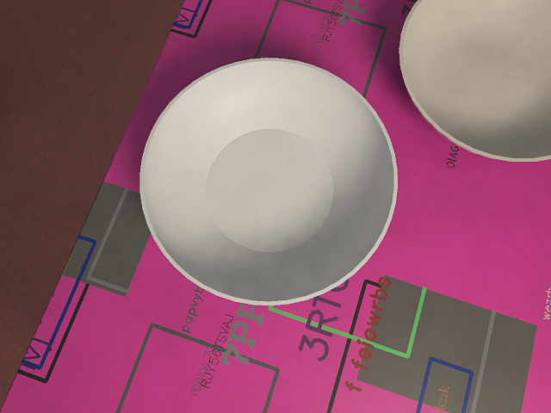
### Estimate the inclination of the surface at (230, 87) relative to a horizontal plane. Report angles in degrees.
55 deg.

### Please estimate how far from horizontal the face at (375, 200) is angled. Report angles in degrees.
52 deg.

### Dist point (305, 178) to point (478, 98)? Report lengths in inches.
6.8 in.

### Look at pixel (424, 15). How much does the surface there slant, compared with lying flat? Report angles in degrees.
52 deg.

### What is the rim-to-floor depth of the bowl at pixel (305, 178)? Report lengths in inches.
1.7 in.

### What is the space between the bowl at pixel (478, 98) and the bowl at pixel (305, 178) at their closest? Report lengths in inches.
1.4 in.

